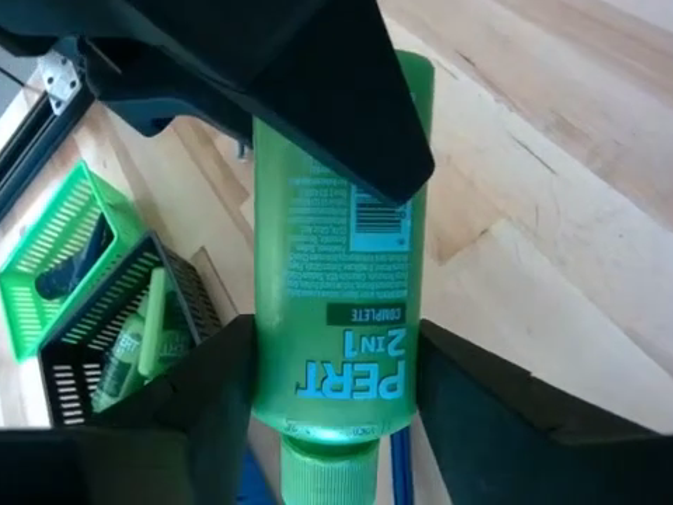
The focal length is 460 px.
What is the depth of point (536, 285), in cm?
23.6
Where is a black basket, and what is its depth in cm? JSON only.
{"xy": [80, 341], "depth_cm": 38.2}
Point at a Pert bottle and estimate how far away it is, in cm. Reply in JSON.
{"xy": [338, 240], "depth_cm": 9.0}
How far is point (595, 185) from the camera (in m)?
0.233
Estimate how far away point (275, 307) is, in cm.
9.4
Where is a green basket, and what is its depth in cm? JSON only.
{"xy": [24, 316], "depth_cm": 41.7}
